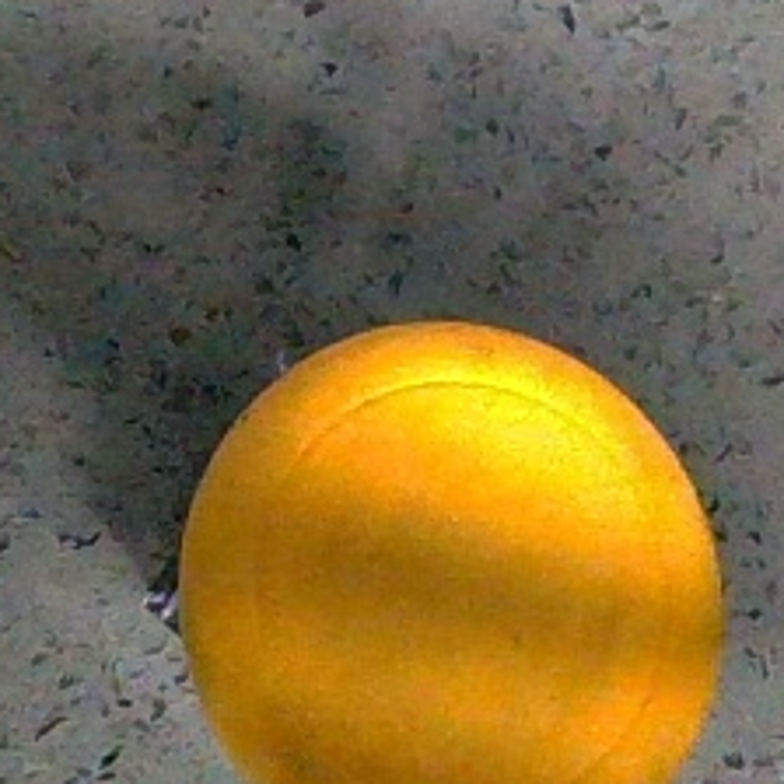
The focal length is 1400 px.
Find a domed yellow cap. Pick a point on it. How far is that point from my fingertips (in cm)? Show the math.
Where the fingertips would meet: at (355, 486), depth: about 10.2 cm
Domed yellow cap: at (449, 554), depth: about 9.2 cm
Ahead = object depth - fingertip depth = 9.2 - 10.2 = -1.0 cm
Right of the fingertips: about 0.5 cm
Down from the fingertips: about 0.3 cm
Distance = sqrt(ahead^2 + right^2 + down^2) = sqrt((-1.0)^2 + 0.5^2 + 0.3^2) = 1.2 cm
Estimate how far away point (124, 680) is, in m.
0.162
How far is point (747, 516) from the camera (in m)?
0.172
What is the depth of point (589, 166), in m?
0.187
